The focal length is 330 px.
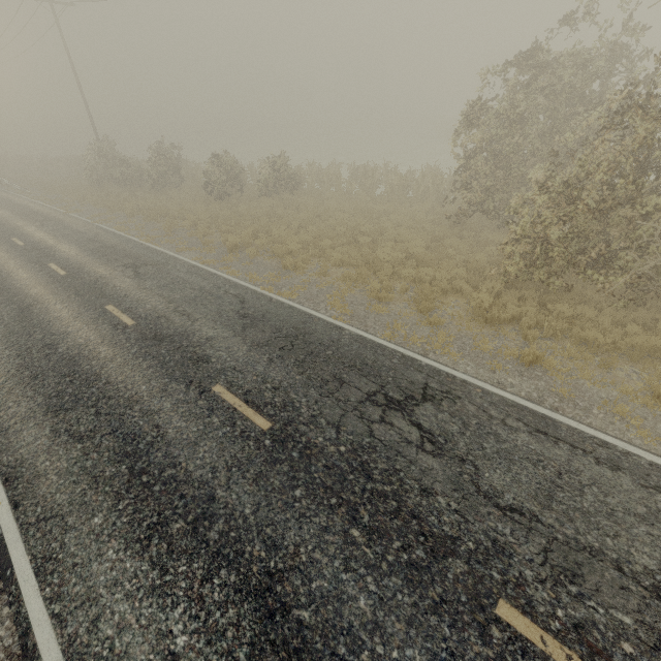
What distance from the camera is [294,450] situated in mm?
5691

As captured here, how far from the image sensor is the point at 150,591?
4184 millimetres

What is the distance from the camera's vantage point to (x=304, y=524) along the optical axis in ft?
15.4

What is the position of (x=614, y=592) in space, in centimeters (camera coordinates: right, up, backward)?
(335, -310, -391)

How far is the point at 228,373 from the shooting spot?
7.44m

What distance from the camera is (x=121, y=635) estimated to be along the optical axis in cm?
386

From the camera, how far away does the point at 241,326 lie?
9.03 metres

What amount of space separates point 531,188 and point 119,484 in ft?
53.1

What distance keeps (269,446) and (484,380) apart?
4.76 m

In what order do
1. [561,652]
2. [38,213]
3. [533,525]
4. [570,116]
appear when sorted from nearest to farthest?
1. [561,652]
2. [533,525]
3. [570,116]
4. [38,213]

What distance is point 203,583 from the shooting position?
4211 mm

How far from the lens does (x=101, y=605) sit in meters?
4.11

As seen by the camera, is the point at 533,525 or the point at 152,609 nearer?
the point at 152,609

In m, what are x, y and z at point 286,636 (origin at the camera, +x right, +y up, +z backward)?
(-0.50, -3.46, -3.74)

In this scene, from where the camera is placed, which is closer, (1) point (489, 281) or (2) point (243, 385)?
(2) point (243, 385)

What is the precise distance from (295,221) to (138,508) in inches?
560

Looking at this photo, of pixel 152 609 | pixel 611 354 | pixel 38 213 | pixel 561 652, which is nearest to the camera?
pixel 561 652

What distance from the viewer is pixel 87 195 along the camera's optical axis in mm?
23062

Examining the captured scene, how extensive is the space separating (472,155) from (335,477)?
44.9ft

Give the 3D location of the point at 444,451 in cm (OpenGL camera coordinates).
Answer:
(192, -204, -557)

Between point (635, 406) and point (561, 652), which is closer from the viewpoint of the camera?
point (561, 652)
